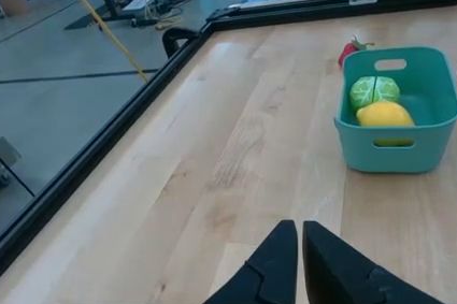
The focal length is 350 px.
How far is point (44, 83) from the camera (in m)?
3.357
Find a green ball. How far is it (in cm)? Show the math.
Position in the image: (372, 89)
Endpoints: (350, 96), (397, 85)
Size in the image = √((397 − 350)² + (96 − 85)²) = 48 px
True size ≈ 5.1 cm
Distance = focal length × true size ÷ size in the image = 350 × 5.1 ÷ 48 = 37.2 cm
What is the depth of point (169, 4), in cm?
467.6
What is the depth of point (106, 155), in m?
0.448
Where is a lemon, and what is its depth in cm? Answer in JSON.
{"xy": [385, 114], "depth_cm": 33.4}
